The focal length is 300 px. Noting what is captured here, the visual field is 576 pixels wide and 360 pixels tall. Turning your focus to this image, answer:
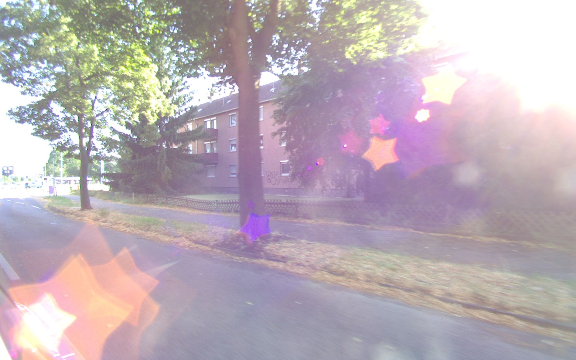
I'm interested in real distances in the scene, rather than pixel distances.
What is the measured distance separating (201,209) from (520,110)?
13095 millimetres

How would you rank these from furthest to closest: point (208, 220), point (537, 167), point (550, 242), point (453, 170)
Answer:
point (208, 220), point (453, 170), point (537, 167), point (550, 242)

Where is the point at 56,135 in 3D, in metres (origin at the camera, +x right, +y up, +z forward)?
(-11.31, 2.12, 14.63)

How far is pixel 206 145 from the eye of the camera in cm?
3706

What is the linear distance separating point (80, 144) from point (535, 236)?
18226 millimetres

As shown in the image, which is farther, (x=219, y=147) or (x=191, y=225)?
(x=219, y=147)

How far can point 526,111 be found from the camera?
8.42 metres

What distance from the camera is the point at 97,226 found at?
11.2 meters

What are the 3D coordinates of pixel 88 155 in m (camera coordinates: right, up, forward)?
(-10.41, 1.23, 15.61)

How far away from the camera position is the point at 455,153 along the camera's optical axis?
863cm

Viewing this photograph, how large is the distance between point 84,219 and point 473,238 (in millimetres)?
14684

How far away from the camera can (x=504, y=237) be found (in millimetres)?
6975

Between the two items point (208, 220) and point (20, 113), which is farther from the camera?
point (20, 113)

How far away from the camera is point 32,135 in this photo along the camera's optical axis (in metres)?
14.2

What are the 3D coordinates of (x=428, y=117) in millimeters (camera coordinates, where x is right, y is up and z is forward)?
(5360, 2336, 11600)

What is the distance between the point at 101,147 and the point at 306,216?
1348 centimetres

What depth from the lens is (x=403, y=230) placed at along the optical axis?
8.34 m

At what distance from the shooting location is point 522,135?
7.96 meters

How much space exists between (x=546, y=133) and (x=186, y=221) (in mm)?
11610

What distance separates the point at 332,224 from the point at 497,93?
5960 mm

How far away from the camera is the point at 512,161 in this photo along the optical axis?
7994mm

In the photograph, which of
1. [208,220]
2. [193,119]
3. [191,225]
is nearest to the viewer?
[191,225]

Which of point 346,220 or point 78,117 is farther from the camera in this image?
point 78,117
